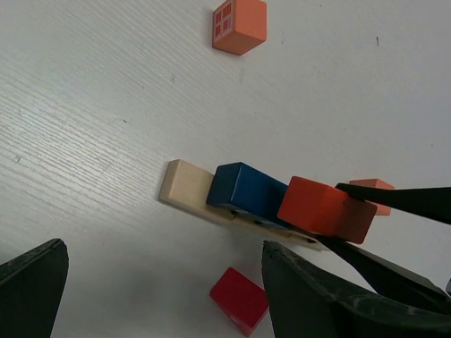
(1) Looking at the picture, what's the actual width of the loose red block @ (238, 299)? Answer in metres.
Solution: 0.043 m
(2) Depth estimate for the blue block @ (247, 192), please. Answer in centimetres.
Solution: 23.8 cm
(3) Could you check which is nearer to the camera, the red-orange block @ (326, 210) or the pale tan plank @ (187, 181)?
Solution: The red-orange block
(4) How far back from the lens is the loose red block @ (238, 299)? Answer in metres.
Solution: 0.271 m
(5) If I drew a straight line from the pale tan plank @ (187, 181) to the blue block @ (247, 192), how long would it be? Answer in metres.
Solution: 0.043 m
